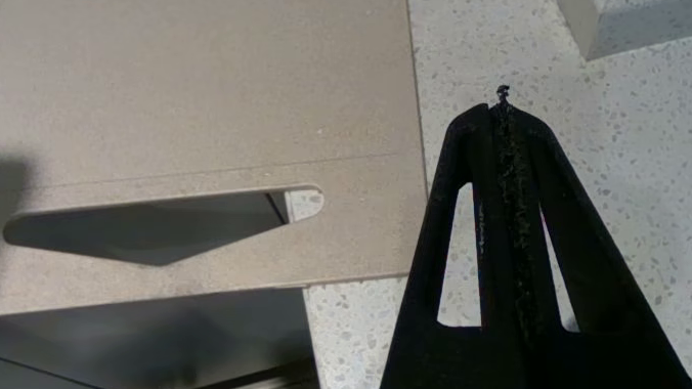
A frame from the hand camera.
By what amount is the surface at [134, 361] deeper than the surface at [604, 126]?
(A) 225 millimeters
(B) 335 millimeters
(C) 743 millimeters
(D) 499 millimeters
D
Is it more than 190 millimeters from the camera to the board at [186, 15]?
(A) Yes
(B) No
A
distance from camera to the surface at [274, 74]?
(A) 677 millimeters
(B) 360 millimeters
B
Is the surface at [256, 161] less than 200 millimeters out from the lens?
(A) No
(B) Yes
A
